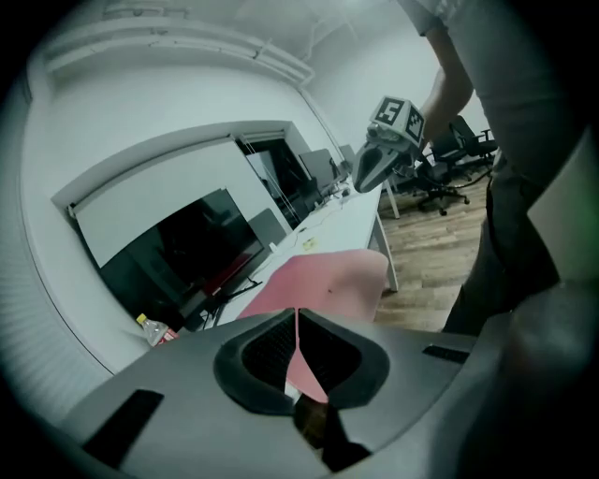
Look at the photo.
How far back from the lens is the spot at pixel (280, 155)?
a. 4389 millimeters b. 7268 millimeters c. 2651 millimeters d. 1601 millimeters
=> d
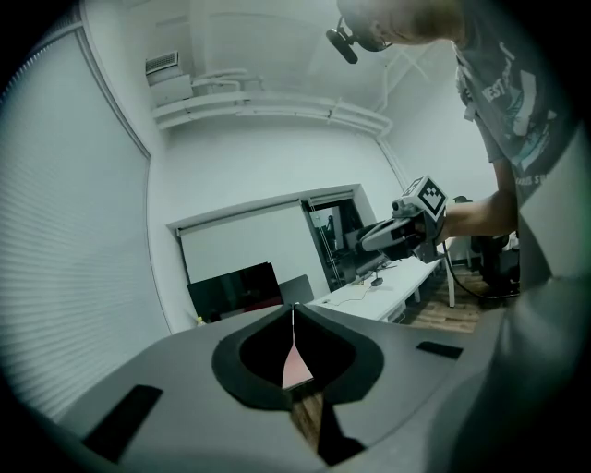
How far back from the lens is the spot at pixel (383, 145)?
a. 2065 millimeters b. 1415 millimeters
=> a
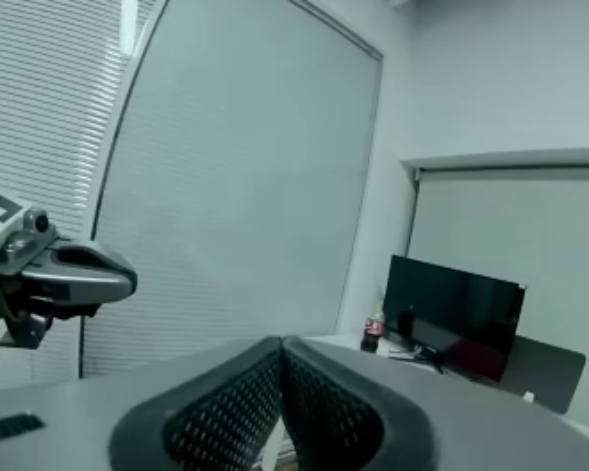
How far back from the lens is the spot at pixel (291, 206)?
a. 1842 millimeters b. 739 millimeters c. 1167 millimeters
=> c
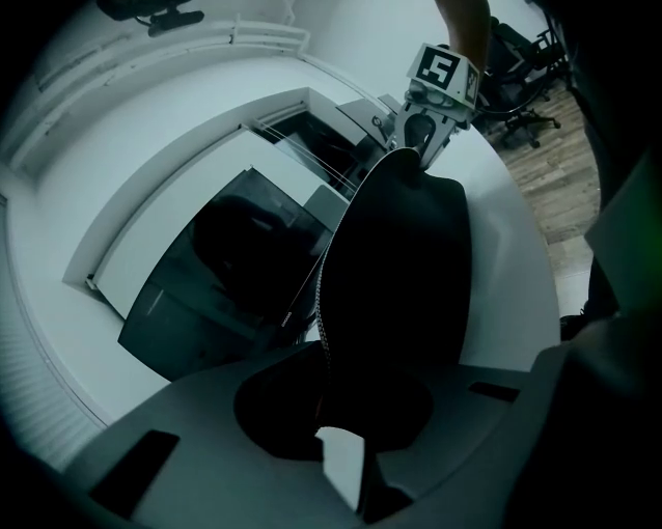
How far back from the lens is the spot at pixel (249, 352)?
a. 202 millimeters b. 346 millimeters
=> b
